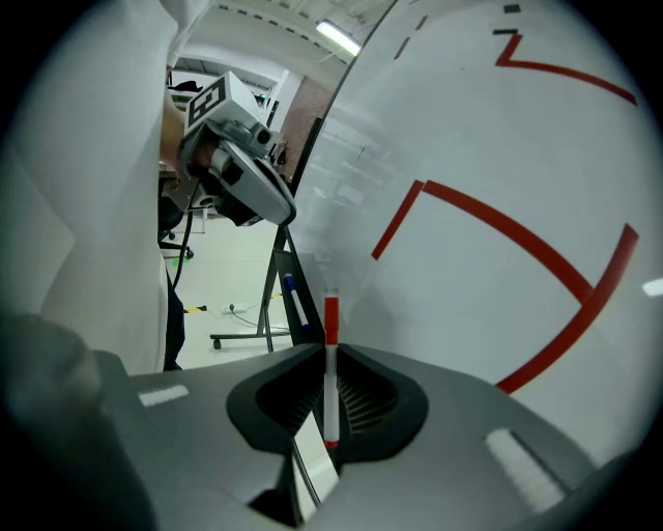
So how far away from us is the whiteboard marker seen at [330, 365] in this picture in inches? Round it.
4 in.

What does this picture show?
It shows a wide-angle view from a gripper holding a marker beside a whiteboard with red lines on it.

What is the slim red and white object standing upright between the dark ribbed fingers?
It is a marker.

How far is the point at [407, 197] from the point at [373, 352] in inches? Round it.
5 in.

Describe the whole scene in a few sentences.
A gripper holds a red and white marker upright between its dark ribbed fingers, next to a large whiteboard with red lines on it. On the left is someone in white clothing, and another grey and white device is held up beside the board. The room behind has a pale floor and a bright ceiling light.

Note to self: check how much farther the blue marker seen at [292, 300] is from the camera than the point at [397, 352]. I need it in inches. Round it.
5 in.

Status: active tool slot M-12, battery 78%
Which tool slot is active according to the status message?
The active tool slot is M-12.

